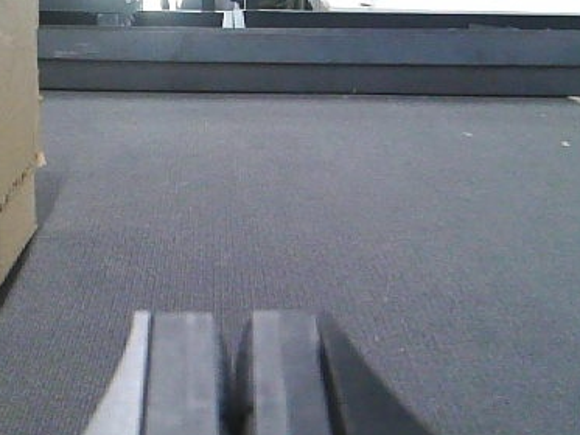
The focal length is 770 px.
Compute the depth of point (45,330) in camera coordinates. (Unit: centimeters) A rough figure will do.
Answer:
43 centimeters
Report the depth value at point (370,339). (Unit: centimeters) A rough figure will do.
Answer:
44 centimeters
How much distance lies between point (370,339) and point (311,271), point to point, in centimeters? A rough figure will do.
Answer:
9 centimeters
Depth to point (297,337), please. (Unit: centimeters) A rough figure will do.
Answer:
10 centimeters
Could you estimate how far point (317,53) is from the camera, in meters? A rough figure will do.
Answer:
0.94 meters
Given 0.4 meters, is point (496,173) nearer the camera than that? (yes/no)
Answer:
no
